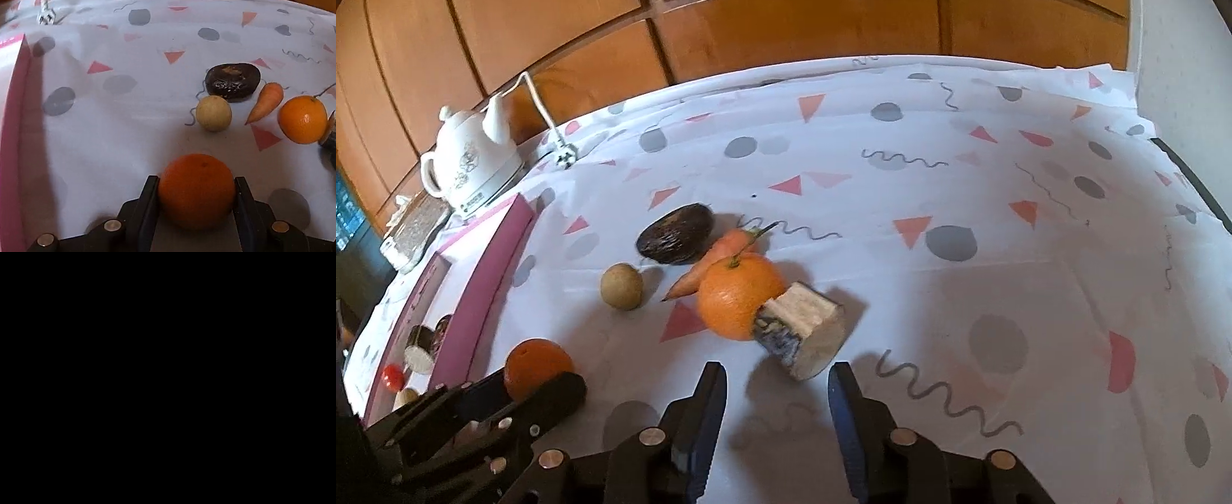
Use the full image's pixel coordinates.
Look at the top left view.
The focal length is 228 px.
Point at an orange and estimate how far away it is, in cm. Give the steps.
Pixel: (196, 191)
Edge pixels: (159, 198), (234, 185)
Size in the image = √((234 − 159)² + (198 − 185)²) = 76 px
True size ≈ 3.5 cm
Distance from the camera = focal length × true size / size in the image = 228 × 3.5 / 76 = 10.5 cm
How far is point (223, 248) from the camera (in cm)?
10.2
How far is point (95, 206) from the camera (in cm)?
10.8
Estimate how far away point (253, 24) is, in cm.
31.6
